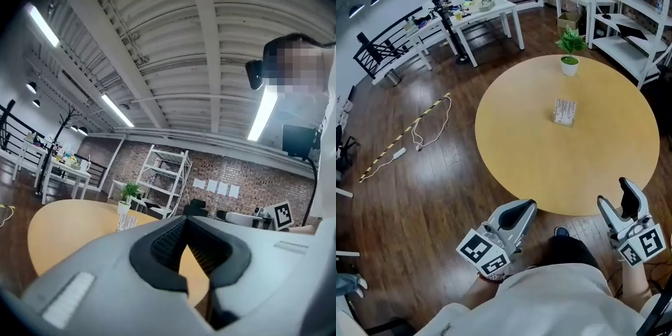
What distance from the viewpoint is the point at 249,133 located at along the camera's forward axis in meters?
1.36

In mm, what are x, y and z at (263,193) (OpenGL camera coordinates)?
(2371, -673, -1747)

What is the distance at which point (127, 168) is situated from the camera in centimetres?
359.2

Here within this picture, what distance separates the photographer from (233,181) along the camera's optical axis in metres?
2.17

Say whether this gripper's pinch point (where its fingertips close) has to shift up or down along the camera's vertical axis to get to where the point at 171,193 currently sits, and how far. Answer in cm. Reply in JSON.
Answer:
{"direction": "down", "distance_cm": 46.7}

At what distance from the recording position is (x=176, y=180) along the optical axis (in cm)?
206.1

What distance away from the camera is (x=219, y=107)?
152.9 centimetres

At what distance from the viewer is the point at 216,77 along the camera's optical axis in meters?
1.05

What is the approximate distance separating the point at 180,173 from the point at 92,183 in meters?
3.65

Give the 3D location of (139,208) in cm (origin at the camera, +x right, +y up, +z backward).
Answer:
(-85.8, -119.6, -280.1)

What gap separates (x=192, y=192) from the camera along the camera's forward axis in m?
2.51

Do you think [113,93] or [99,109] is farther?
[99,109]

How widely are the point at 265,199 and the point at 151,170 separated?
3324mm

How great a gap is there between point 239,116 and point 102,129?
606.2cm

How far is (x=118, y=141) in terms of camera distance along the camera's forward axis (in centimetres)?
442.4

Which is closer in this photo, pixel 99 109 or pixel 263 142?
pixel 263 142

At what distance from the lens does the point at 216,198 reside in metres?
2.21

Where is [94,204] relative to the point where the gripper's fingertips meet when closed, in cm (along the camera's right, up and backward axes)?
(-66.9, -25.7, -65.3)

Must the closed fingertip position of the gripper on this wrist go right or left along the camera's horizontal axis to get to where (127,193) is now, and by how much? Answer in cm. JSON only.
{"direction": "left", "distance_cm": 36.3}

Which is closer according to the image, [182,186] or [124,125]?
[182,186]

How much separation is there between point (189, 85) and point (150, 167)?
2003mm

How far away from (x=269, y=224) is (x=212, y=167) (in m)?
2.55

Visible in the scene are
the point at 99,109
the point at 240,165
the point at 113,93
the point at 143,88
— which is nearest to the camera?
the point at 143,88

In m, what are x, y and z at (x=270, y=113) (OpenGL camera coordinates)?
(1.373, 0.775, -0.815)

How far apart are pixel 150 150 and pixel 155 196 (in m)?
1.28

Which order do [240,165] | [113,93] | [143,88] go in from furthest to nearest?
[113,93], [240,165], [143,88]

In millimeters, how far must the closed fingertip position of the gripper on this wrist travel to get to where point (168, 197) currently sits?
2645
